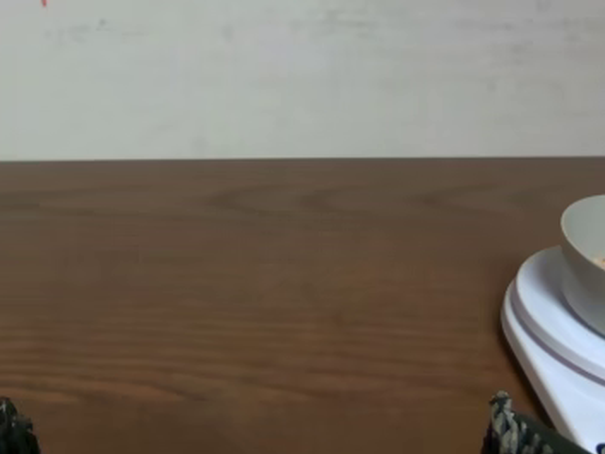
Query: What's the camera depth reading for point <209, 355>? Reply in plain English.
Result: I'd say 341 millimeters.
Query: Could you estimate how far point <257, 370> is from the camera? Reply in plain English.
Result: Roughly 332 millimeters from the viewpoint.
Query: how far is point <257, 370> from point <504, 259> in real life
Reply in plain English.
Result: That's roughly 229 millimeters.
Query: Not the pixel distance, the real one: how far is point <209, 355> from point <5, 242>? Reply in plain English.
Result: It comes to 227 millimeters.
